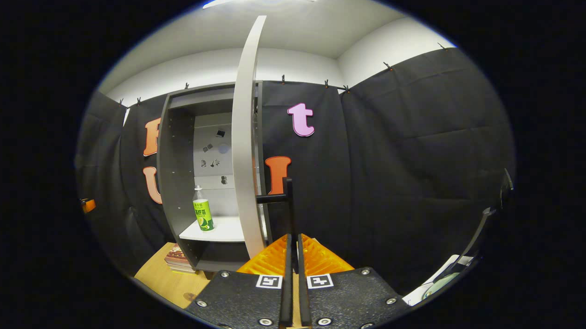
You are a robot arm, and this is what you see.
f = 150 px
<question>depth of the spot at 327,193
(A) 12 inches
(B) 38 inches
(C) 21 inches
(D) 7 inches</question>
<answer>C</answer>
<question>In this image, which is closer: the spot at 325,222 or the spot at 335,59?
(A) the spot at 335,59
(B) the spot at 325,222</question>
<answer>B</answer>
<question>Depth estimate for the spot at 326,109, please.
(A) 14 inches
(B) 21 inches</question>
<answer>B</answer>
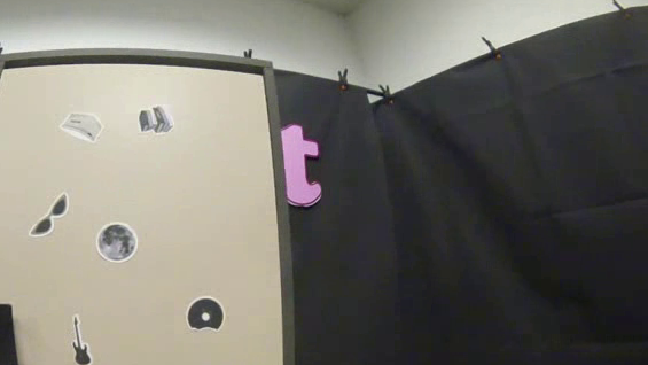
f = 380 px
<question>depth of the spot at 364,189
(A) 51 inches
(B) 32 inches</question>
<answer>A</answer>
<question>In this image, which is closer: the spot at 311,290 or the spot at 256,336?
(A) the spot at 256,336
(B) the spot at 311,290</question>
<answer>A</answer>
<question>Depth estimate for the spot at 377,351, please.
(A) 45 inches
(B) 21 inches</question>
<answer>A</answer>
